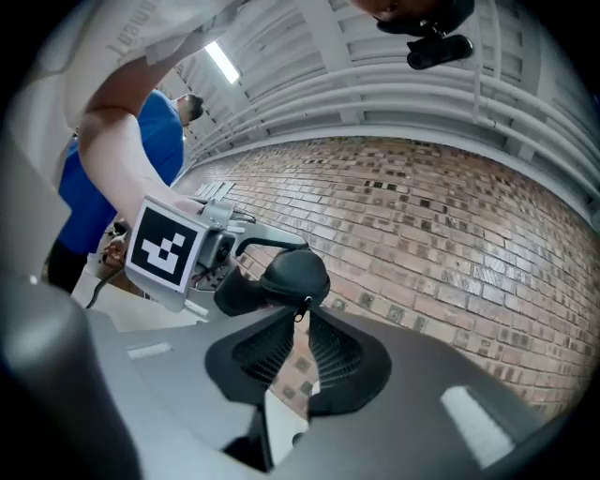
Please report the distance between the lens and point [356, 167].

Looks like 809mm.

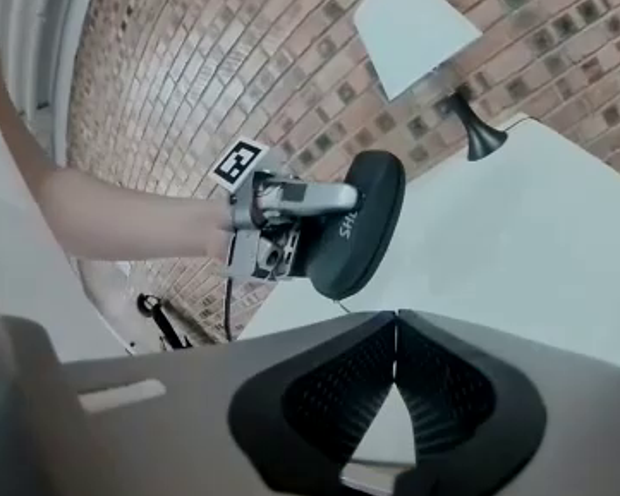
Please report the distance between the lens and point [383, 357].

Looks like 107mm.

